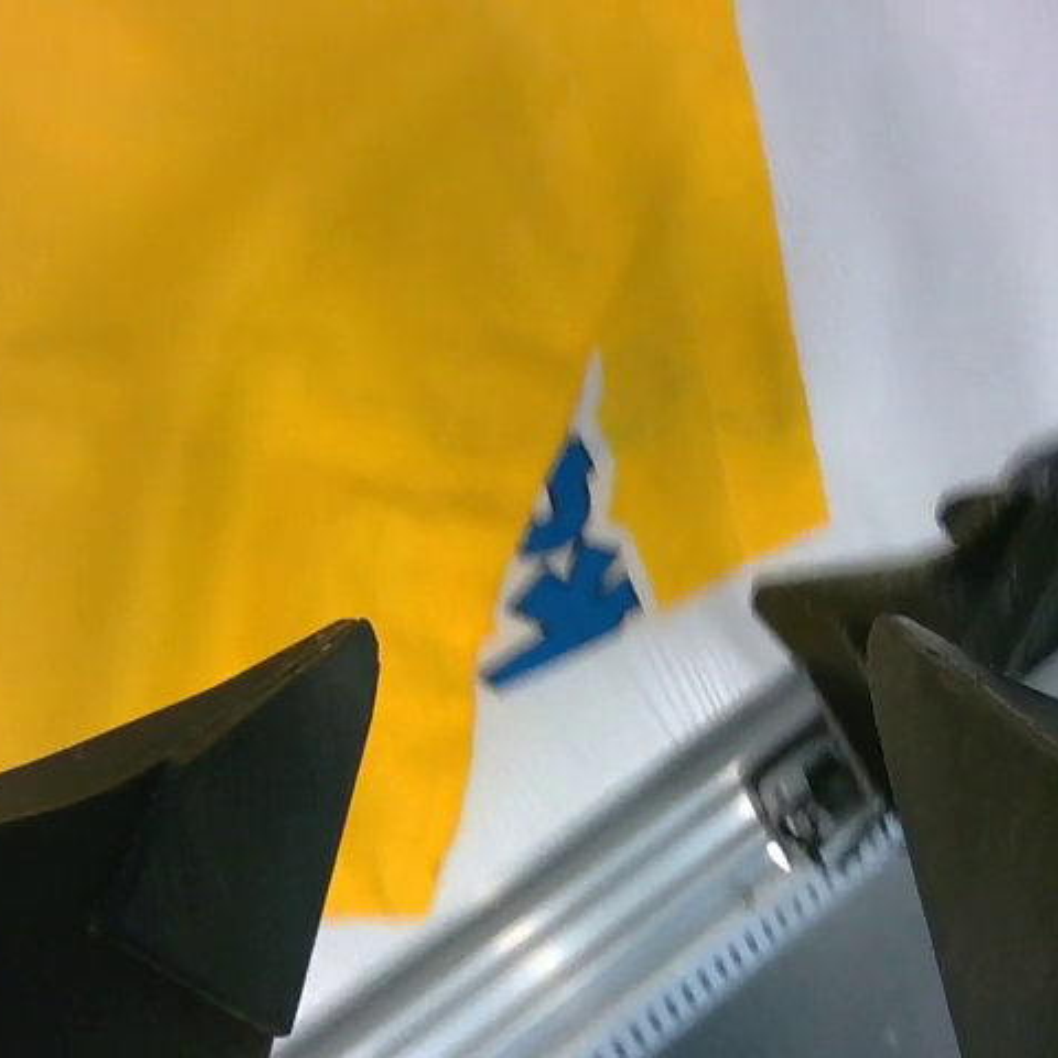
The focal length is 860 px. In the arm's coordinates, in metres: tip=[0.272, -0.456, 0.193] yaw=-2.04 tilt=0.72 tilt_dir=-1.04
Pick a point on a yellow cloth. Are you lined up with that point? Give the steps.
Yellow cloth: pixel (265, 276)
Spot straight below the gripper: (413, 462)
Error right in the picture: about -0.042 m
Error up in the picture: about 0.063 m
Picture right, in the arm's axes = (cos(yaw), sin(yaw)) = (cos(-2.04), sin(-2.04)) = (-0.452, -0.892)
Picture up, in the arm's axes = (-sin(yaw), cos(yaw)) = (0.892, -0.452)
Move = error right * picture right + error up * picture up = -0.042 * (-0.452, -0.892) + 0.063 * (0.892, -0.452) = (0.075, 0.009) m
Goal = tip + move = (0.272, -0.456) + (0.075, 0.009) = (0.347, -0.447) m
Distance to move = sqrt(0.075^2 + 0.009^2) = 0.076 m
Lined up (within 0.02 m)? 0.076 >= 0.02, so no
